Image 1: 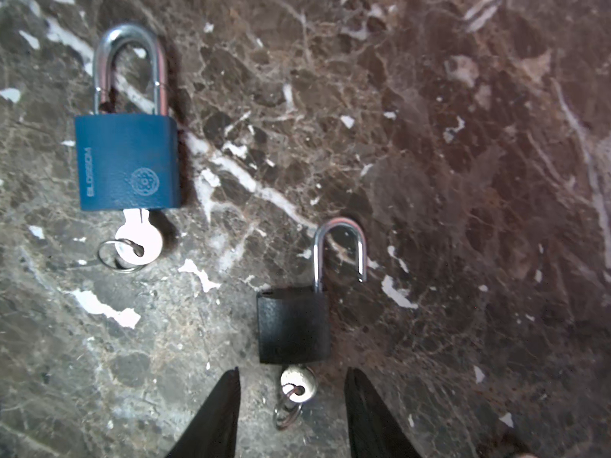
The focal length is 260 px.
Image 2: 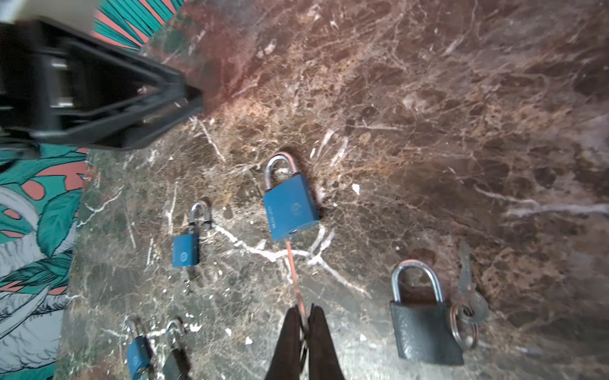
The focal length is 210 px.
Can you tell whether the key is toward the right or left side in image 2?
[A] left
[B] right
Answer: B
